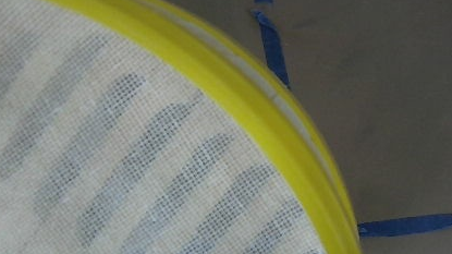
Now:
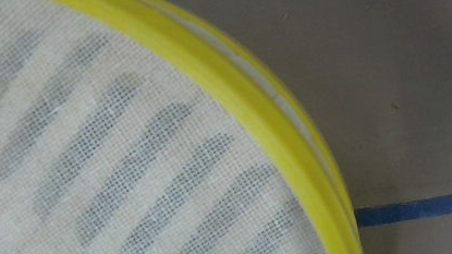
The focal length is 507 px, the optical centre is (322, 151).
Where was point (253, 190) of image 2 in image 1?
moved
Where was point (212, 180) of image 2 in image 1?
moved
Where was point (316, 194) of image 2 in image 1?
moved
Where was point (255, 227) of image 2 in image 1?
moved
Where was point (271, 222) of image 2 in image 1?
moved
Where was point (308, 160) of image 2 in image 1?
moved
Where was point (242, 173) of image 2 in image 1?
moved
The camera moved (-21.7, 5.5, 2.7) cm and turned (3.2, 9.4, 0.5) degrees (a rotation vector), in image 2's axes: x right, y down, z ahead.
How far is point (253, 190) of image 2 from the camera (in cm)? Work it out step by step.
Same point in image 1: it moved, so can't triangulate
Estimated depth ≈ 16.9 cm
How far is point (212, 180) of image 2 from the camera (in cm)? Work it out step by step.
Same point in image 1: it moved, so can't triangulate
Estimated depth ≈ 17.2 cm
